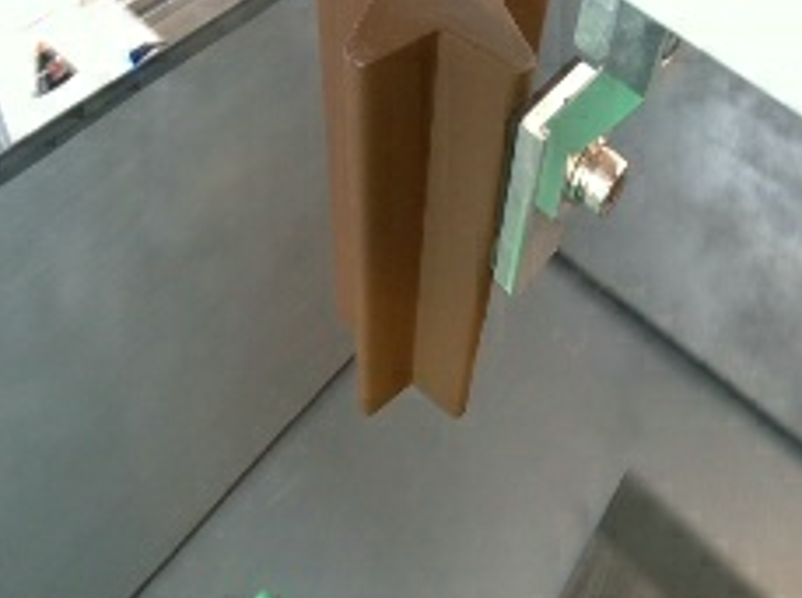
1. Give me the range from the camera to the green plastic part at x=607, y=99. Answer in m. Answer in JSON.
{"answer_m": 0.099}
